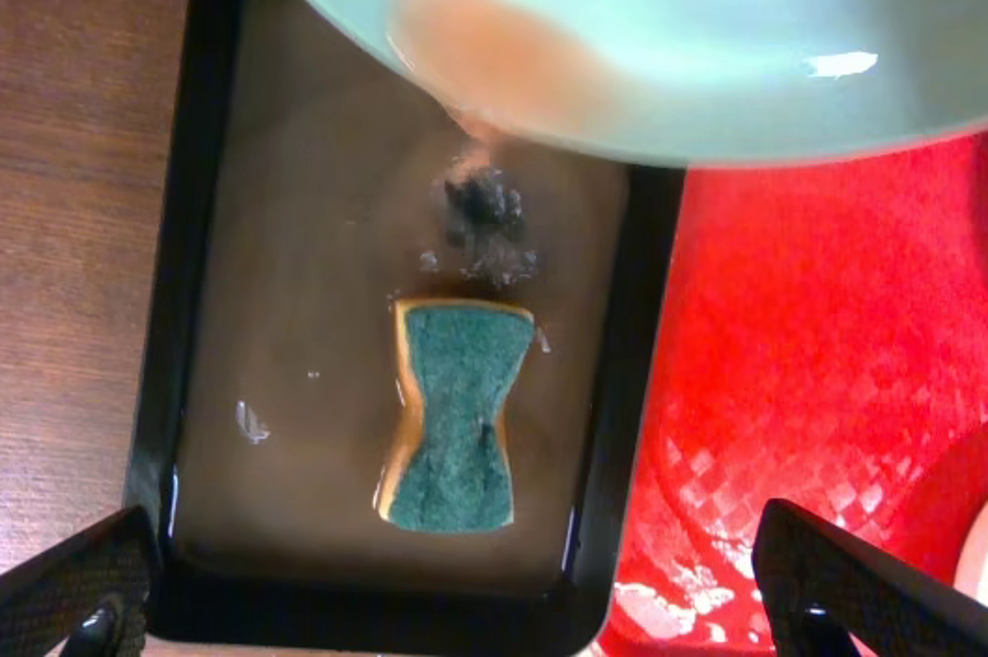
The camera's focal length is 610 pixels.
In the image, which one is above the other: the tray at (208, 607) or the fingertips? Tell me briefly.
In the image, the fingertips are above the tray at (208, 607).
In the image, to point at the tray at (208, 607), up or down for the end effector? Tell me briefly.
Down from the camera's view.
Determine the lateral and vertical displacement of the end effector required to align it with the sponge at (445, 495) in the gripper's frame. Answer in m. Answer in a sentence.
Go 0.008 m left and 0.101 m down.
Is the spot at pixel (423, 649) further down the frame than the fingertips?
Yes.
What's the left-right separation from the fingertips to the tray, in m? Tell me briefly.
Something like 0.099 m left.
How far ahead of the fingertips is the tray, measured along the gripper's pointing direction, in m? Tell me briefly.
Around 0.089 m to go.
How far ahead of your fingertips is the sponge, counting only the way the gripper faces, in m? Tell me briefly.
Roughly 0.120 m.
